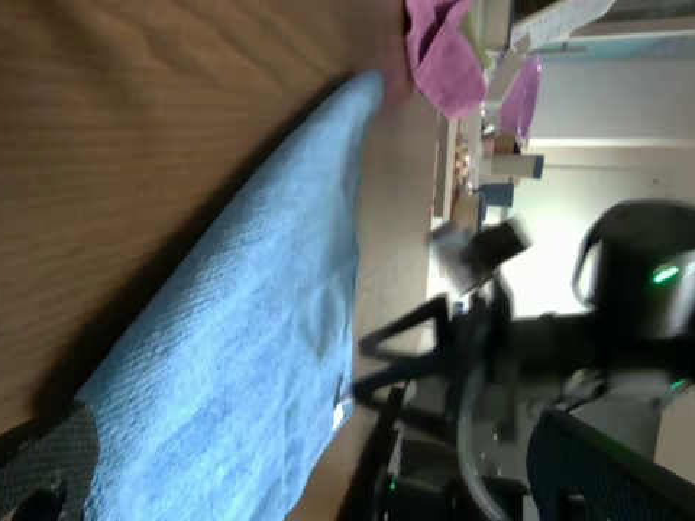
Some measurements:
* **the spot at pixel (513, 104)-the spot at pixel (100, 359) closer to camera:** the spot at pixel (100, 359)
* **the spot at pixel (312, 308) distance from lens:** 29 cm
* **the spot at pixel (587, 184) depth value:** 326 cm
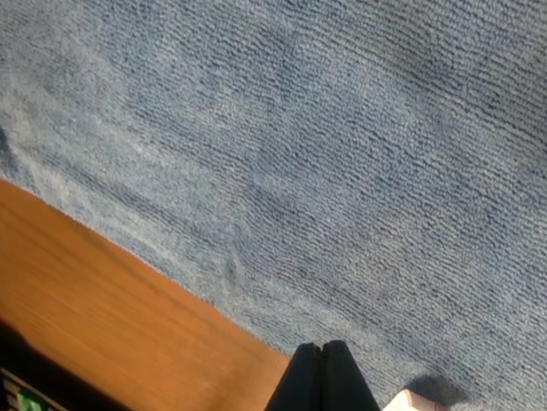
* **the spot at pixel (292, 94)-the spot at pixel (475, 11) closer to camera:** the spot at pixel (475, 11)
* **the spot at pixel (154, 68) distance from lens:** 18 cm
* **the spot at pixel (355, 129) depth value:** 15 cm
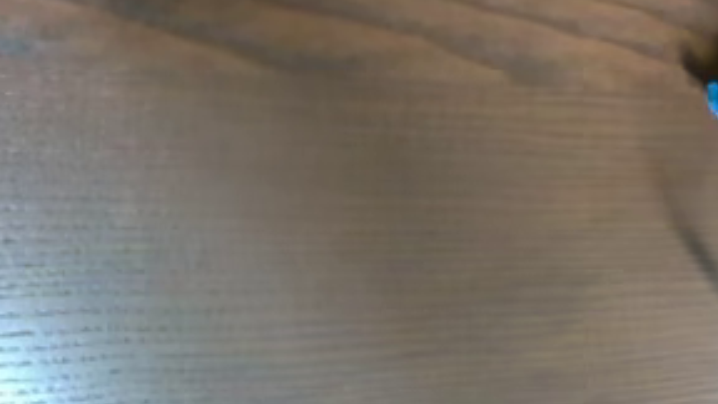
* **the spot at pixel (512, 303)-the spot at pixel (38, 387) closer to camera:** the spot at pixel (38, 387)
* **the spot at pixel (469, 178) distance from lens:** 29 cm
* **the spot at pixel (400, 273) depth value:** 29 cm
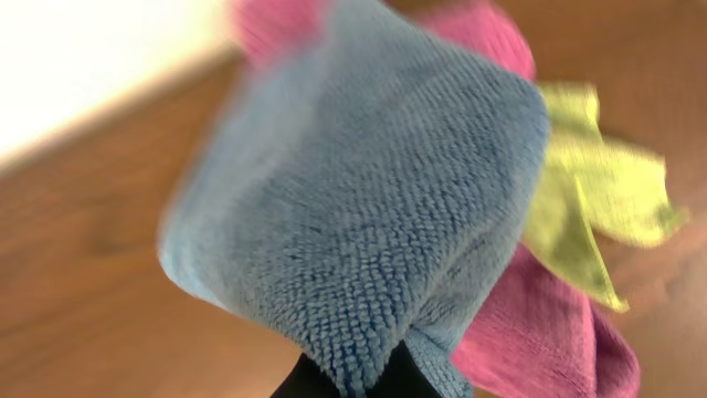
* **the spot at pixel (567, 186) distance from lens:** 26 cm
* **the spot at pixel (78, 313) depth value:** 29 cm
